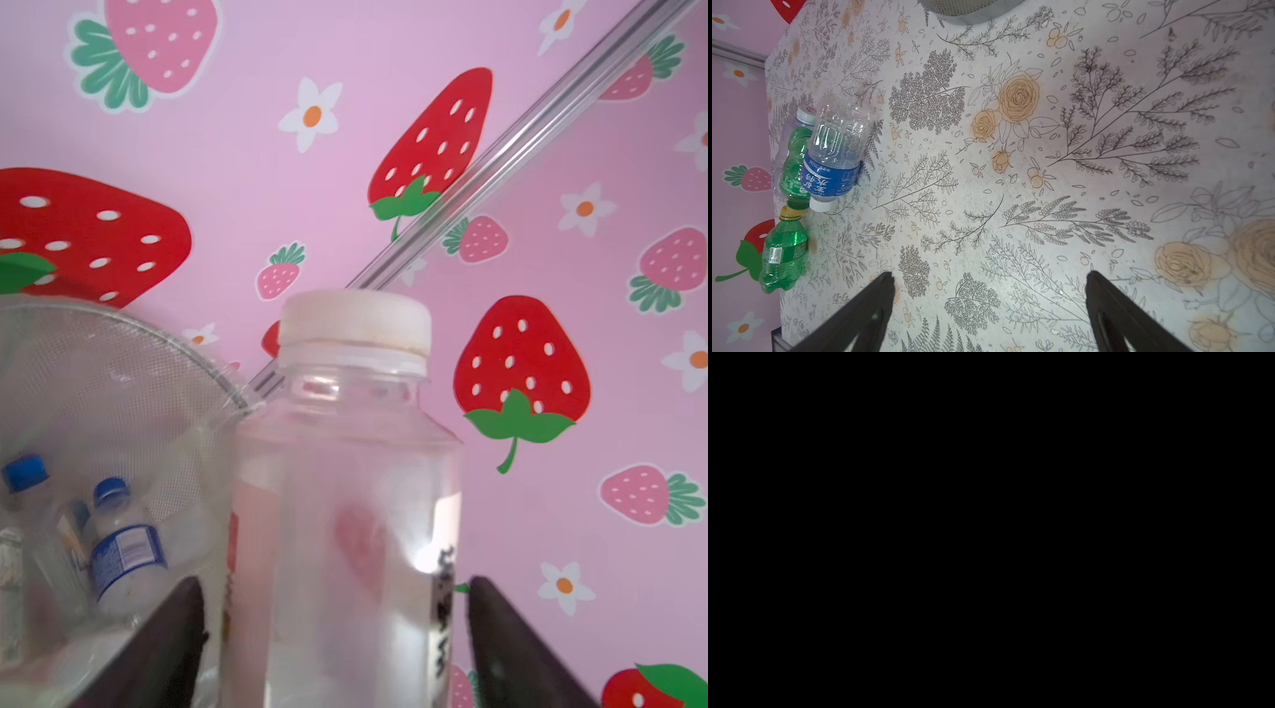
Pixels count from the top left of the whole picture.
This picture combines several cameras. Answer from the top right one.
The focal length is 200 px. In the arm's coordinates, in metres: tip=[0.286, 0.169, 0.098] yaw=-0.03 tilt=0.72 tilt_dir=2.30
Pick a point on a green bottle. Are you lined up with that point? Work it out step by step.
Green bottle: pixel (793, 170)
Where the gripper would land if it went straight down: (1041, 237)
Gap right in the image ≈ -0.368 m
Gap up in the image ≈ 0.060 m
Image right, in the arm's axes = (cos(yaw), sin(yaw)) = (cos(-0.03), sin(-0.03)) = (1.000, -0.030)
Image up, in the arm's axes = (-sin(yaw), cos(yaw)) = (0.030, 1.000)
Move = gap right * image right + gap up * image up = -0.368 * (1.000, -0.030) + 0.060 * (0.030, 1.000) = (-0.366, 0.071) m
New position = tip + move = (0.286, 0.169) + (-0.366, 0.071) = (-0.080, 0.240) m
Length of the move = sqrt((-0.366)^2 + 0.071^2) = 0.373 m
Lined up (within 0.02 m)? 0.373 >= 0.02, so no
